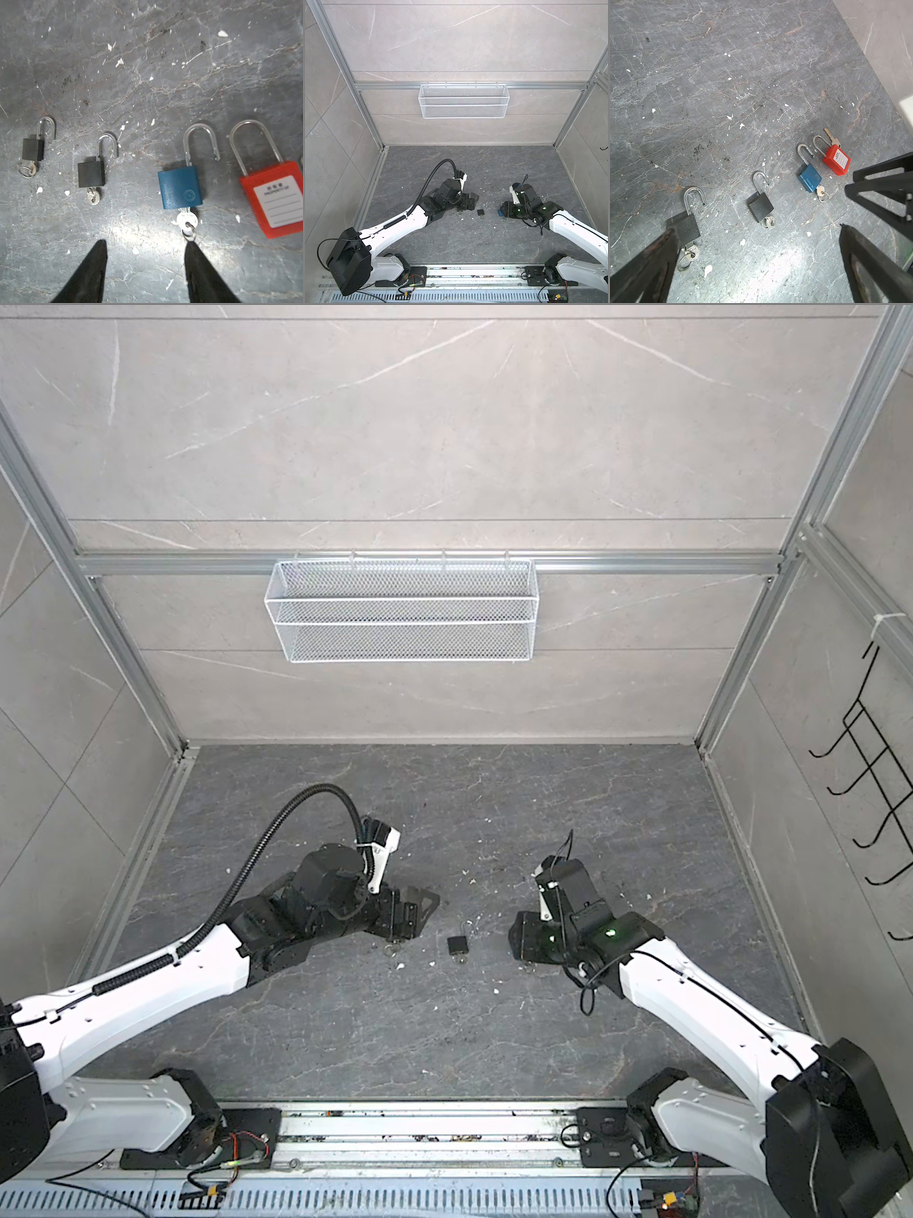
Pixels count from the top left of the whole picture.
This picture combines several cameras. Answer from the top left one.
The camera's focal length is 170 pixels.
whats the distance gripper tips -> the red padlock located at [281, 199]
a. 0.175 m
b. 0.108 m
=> b. 0.108 m
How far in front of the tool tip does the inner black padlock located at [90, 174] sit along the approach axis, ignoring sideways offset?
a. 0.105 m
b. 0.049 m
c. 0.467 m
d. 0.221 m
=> a. 0.105 m
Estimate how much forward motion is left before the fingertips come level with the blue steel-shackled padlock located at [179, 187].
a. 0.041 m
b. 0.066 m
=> b. 0.066 m
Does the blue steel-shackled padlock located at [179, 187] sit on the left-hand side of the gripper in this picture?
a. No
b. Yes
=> a. No
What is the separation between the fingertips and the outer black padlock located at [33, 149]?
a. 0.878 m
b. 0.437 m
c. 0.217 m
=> c. 0.217 m
